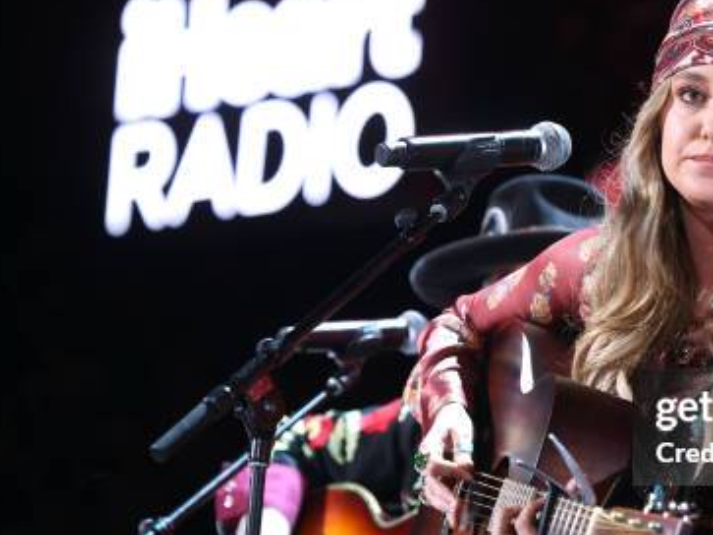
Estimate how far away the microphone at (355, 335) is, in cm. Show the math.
Edges: (308, 333), (423, 332)
Real span parallel to the image plane ≈ 25.1 cm
Span in pixels = √((423 - 308)² + (333 - 332)²) = 115 px
Focal length ≈ 3310 px
Depth = focal length × real span / span in pixels = 3310 × 25.1 / 115 = 722.4 cm
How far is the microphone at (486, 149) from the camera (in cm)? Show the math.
Edges: (376, 149), (572, 149)
Real span parallel to the image plane ≈ 33.3 cm
Span in pixels = 572 - 376 = 196 px
Depth = focal length × real span / span in pixels = 3310 × 33.3 / 196 = 562.4 cm
